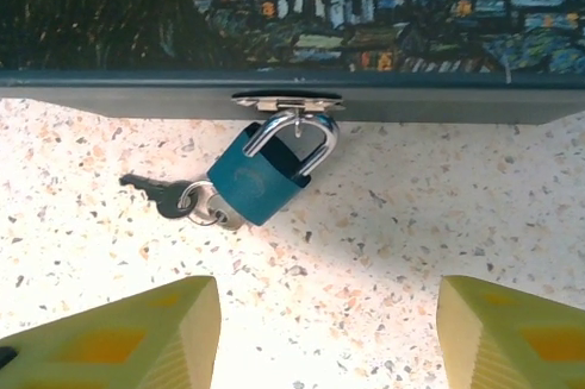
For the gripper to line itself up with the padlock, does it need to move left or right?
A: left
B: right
A
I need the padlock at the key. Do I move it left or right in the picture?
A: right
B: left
B
